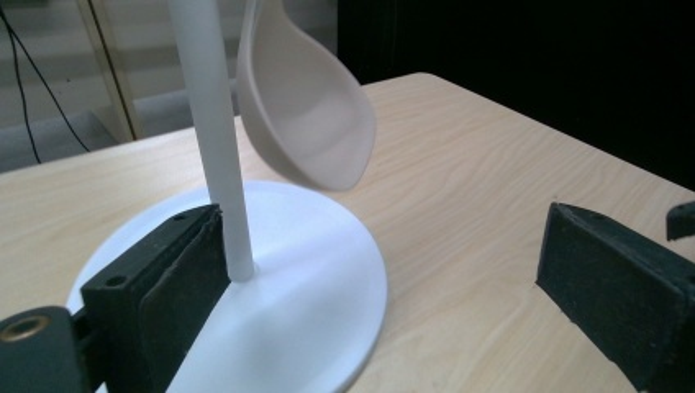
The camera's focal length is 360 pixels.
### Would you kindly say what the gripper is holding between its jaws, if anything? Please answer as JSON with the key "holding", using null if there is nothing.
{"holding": null}

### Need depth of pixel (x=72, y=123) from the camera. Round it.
Approximately 52 inches.

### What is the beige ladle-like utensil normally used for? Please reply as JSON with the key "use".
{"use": "scooping and serving soup or other liquids"}

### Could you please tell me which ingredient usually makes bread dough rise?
Yeast

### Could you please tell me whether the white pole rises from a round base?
Yes, the white pole rises from a round white base.

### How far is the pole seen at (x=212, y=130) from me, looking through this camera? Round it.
It's roughly 7 inches from the lens.

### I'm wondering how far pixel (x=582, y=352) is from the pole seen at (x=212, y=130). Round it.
11 inches

